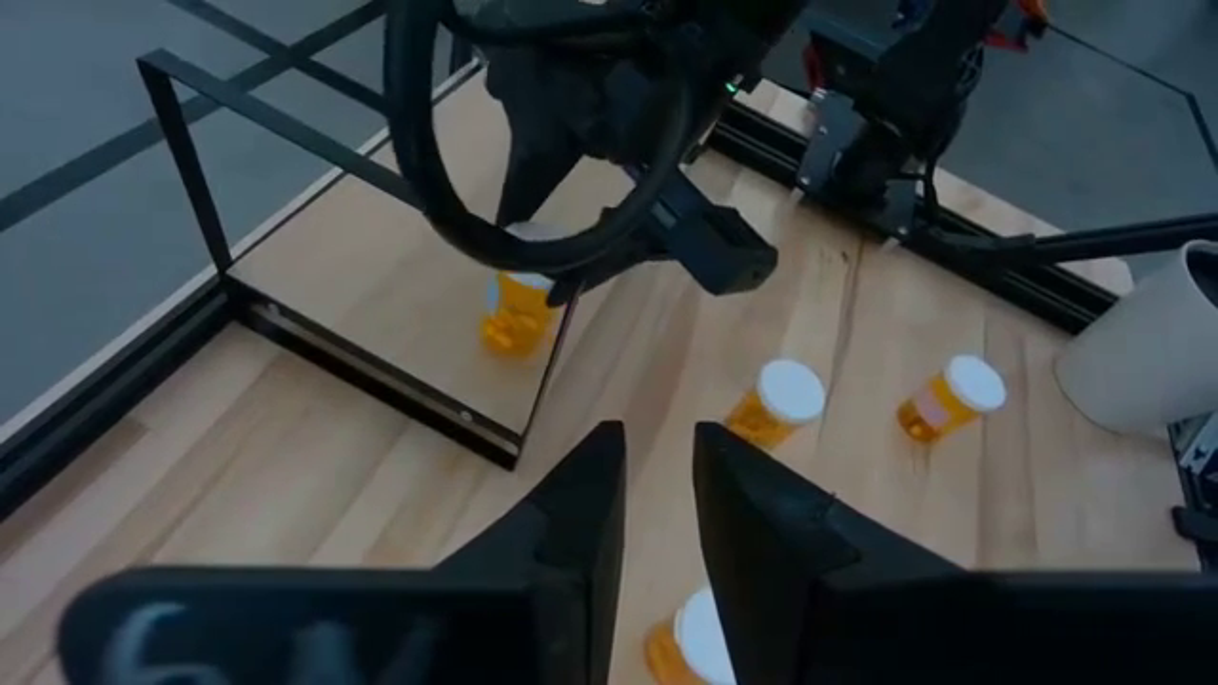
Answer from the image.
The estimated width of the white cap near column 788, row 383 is 1.7 inches.
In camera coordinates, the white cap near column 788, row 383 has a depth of 15.6 inches.
